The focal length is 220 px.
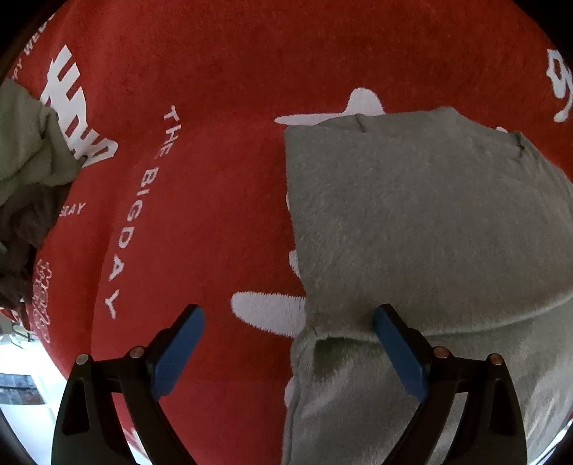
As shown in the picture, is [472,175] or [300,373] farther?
[472,175]

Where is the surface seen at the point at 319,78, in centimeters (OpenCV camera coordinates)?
(3.1, -16.8, 17.6)

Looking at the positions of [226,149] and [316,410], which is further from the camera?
[226,149]

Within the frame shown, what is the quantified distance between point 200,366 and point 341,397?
3.95 inches

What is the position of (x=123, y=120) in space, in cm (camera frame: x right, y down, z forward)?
(-27.0, -20.2, 24.3)

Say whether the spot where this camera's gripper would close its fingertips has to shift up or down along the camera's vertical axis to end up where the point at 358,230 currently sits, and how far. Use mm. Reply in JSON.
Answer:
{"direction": "up", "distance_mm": 43}

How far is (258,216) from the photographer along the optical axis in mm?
166

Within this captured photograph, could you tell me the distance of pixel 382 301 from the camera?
0.373 ft

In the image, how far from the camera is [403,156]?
145 mm

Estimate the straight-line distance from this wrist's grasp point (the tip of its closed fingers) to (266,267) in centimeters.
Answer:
3.0

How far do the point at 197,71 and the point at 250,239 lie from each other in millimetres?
210

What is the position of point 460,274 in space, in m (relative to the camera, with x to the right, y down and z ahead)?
(0.111, 0.020, 0.109)

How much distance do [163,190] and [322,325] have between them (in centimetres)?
21.3

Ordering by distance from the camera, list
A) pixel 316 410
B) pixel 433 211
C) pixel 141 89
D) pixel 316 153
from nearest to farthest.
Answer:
pixel 316 410 → pixel 433 211 → pixel 316 153 → pixel 141 89

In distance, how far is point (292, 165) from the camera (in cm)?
16.0

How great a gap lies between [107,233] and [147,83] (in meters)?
0.212

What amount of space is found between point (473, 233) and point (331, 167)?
0.384ft

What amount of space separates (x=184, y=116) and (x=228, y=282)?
240 mm

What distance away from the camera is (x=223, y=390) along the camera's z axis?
125mm

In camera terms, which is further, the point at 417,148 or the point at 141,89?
the point at 141,89

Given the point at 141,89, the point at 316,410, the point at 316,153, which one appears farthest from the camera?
the point at 141,89

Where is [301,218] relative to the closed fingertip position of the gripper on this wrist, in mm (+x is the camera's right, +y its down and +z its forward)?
(9, -52, 13)

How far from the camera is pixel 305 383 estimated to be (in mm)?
107

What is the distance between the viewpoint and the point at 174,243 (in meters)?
0.178

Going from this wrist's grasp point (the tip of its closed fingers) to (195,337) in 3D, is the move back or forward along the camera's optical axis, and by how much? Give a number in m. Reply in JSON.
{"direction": "back", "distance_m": 0.033}

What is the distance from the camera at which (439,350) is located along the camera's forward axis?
2.57 inches

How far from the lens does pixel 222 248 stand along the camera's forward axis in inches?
6.43
